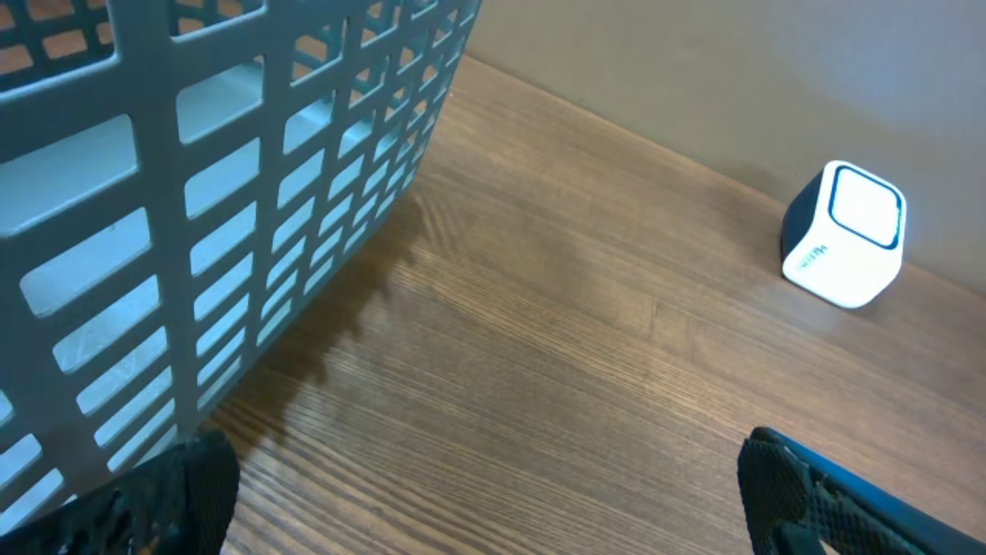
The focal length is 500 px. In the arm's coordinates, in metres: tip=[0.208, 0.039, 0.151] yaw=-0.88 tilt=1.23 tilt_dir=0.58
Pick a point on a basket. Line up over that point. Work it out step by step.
Basket: pixel (148, 313)
Where the gripper would land: below the image
Gap right in the image ≈ -0.082 m
Gap up in the image ≈ 0.039 m
Image right, in the arm's axes = (cos(yaw), sin(yaw)) = (cos(-0.88), sin(-0.88)) = (0.637, -0.771)
Image up, in the arm's axes = (-sin(yaw), cos(yaw)) = (0.771, 0.637)
Move = gap right × image right + gap up × image up = -0.082 × (0.637, -0.771) + 0.039 × (0.771, 0.637) = (-0.022, 0.088) m
New position = tip + move = (0.208, 0.039) + (-0.022, 0.088) = (0.186, 0.127) m
Length of the move = √((-0.022)² + 0.088²) = 0.091 m
Lined up before moving (within 0.02 m)? 0.091 ≥ 0.02, so no
